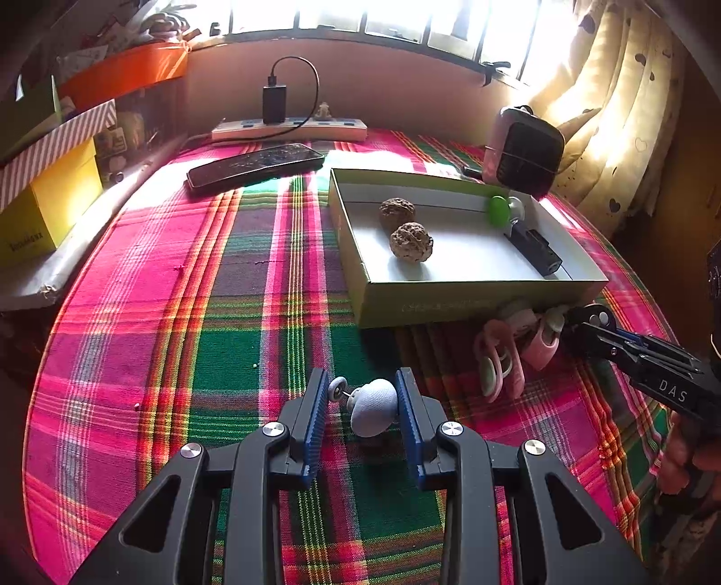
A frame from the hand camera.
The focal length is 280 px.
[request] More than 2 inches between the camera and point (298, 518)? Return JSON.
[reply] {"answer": true}
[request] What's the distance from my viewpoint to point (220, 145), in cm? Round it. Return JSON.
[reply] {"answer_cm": 35}
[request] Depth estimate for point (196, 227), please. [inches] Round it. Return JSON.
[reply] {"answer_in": 8}
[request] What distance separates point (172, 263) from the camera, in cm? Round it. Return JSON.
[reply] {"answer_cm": 17}
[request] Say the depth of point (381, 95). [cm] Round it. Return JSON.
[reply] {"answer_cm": 46}
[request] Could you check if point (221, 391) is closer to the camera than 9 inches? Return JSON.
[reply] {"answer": true}
